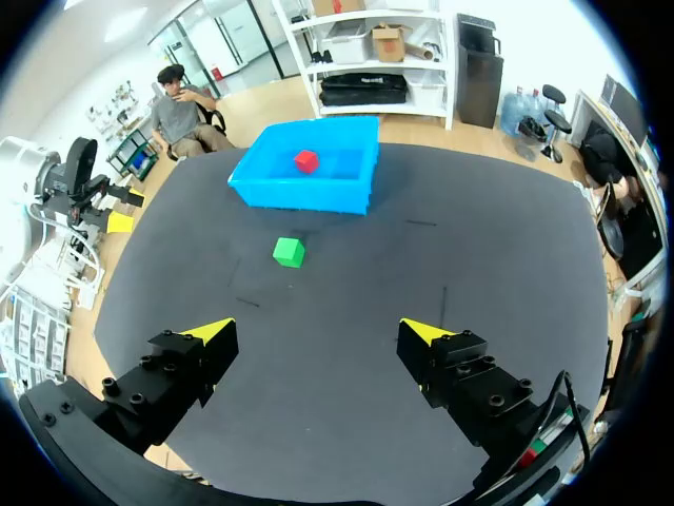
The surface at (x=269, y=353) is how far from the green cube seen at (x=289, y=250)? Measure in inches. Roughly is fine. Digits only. 6
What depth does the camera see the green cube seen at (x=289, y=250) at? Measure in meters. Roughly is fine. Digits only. 0.29
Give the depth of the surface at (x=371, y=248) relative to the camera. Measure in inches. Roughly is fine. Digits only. 12
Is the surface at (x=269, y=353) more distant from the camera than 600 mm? No.
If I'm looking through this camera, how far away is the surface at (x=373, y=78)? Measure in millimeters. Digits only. 1426
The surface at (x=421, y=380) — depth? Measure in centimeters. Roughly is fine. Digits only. 8
